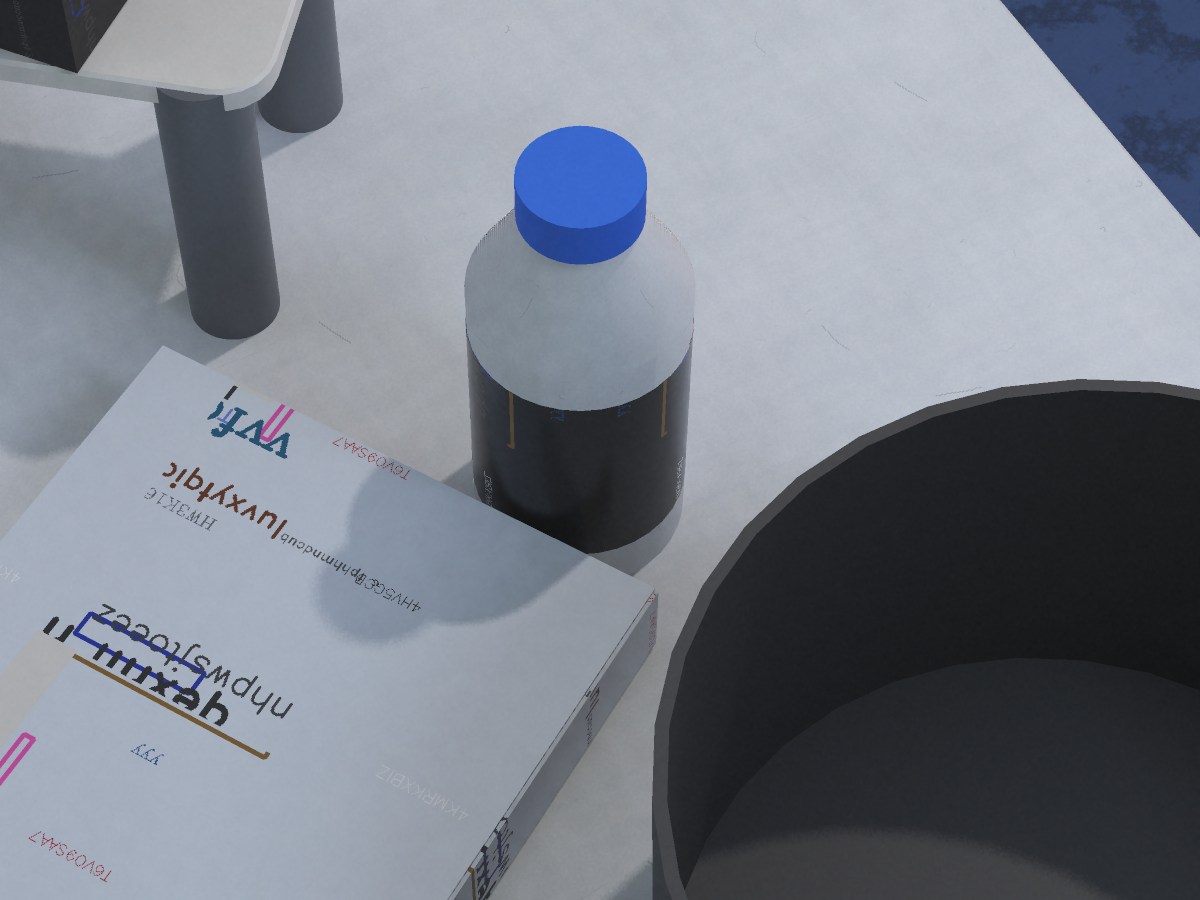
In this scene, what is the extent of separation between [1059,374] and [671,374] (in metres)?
0.14

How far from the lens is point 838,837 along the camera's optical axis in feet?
2.28

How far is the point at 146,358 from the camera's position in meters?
0.78

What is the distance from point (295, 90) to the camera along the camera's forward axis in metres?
0.81

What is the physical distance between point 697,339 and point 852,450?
167mm

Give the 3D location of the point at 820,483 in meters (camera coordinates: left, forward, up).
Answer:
(-0.048, 0.623, -0.007)

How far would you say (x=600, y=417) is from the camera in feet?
2.23

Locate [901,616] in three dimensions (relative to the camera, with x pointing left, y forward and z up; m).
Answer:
(-0.073, 0.695, -0.040)

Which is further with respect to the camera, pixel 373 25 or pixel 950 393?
pixel 373 25

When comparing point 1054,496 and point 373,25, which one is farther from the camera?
point 373,25

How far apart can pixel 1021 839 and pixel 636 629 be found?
0.11m

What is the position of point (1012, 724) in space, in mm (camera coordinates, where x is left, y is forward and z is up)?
(-102, 713, -68)

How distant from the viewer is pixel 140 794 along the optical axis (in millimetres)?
676

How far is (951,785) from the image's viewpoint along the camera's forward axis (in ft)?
2.31

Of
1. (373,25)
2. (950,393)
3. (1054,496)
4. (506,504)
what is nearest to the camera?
(1054,496)

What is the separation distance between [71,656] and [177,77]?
144 mm

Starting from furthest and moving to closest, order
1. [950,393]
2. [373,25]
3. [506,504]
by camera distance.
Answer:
[373,25]
[950,393]
[506,504]

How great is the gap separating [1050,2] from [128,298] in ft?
3.98

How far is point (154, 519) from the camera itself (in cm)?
71.9

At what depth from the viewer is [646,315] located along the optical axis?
666 millimetres

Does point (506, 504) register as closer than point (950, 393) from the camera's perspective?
Yes

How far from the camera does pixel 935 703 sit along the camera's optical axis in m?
0.72

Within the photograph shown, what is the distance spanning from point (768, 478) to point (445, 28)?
0.600 feet
